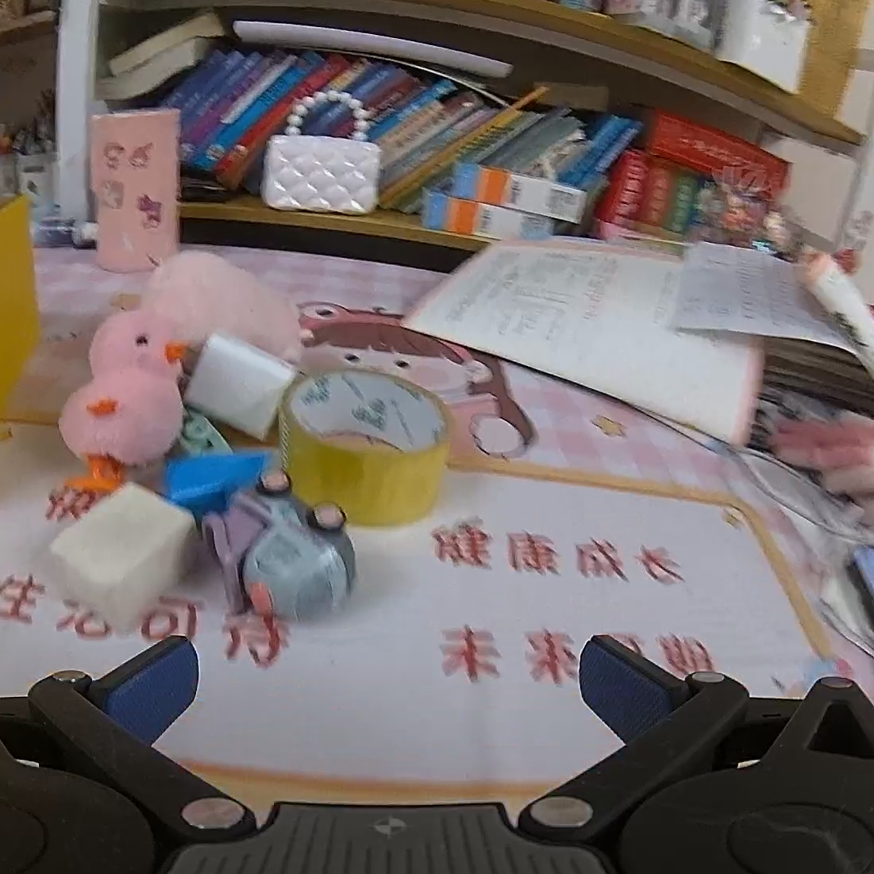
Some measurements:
From the camera's view, to catch the pink plush chick at (122, 418) before it topples sideways into the yellow tape roll at (391, 476), put the support on its right or left side?
right
Suppose the robot picks up the yellow tape roll at (391, 476), then the white foam block at (136, 544). Which way does its hand move between the picks, right or left?
left
Would a gripper starting at the right edge of the image have less or more risk of hitting the white foam block at (136, 544) than one at the left edge?
less
